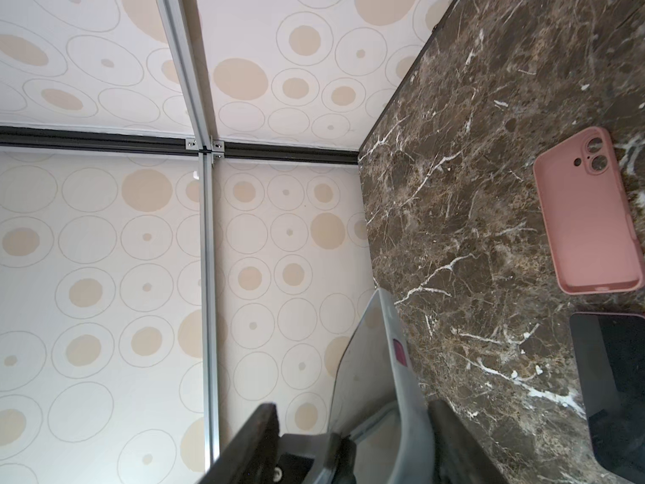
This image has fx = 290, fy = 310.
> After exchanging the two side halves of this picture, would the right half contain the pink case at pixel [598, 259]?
No
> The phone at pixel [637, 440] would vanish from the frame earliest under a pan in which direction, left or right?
Left
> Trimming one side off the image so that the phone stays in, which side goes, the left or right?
Left
